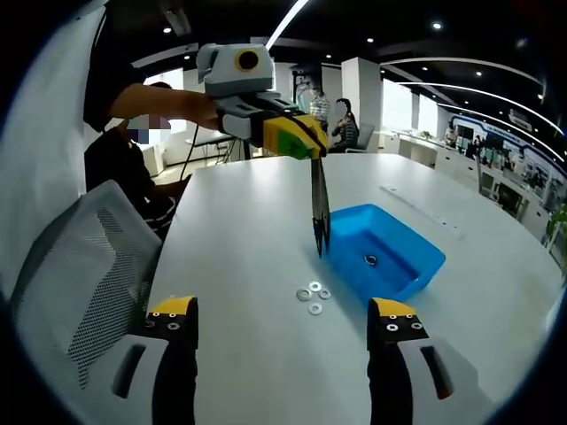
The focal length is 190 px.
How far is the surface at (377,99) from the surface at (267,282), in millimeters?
about 4859 mm
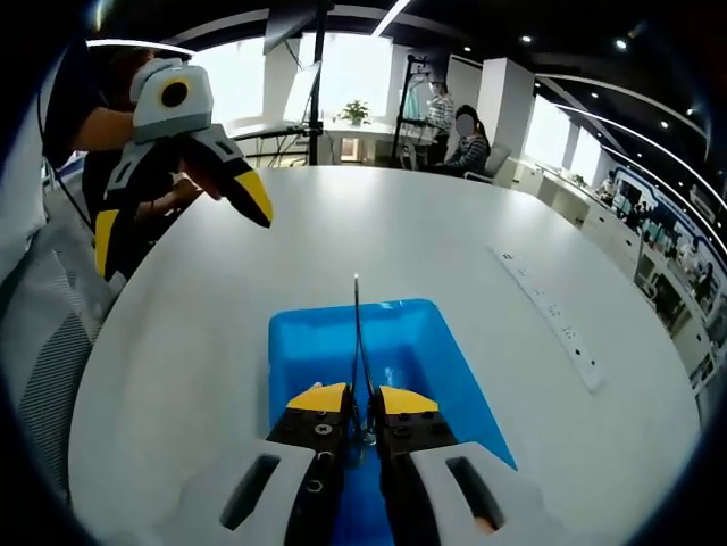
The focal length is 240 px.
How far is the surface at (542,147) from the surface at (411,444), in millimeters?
about 5596 mm
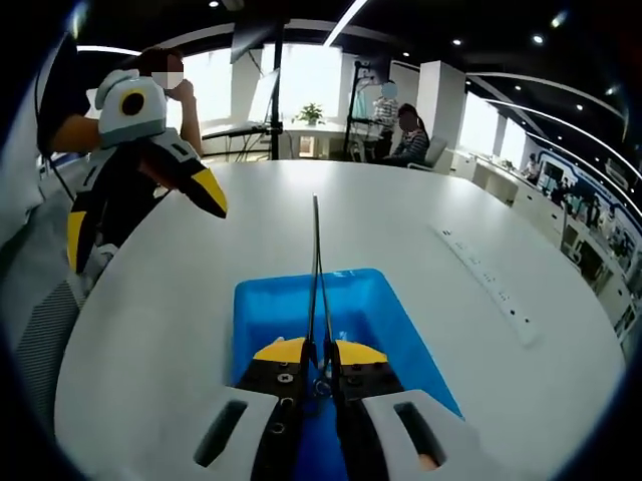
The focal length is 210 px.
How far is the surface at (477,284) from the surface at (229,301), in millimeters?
about 327 mm
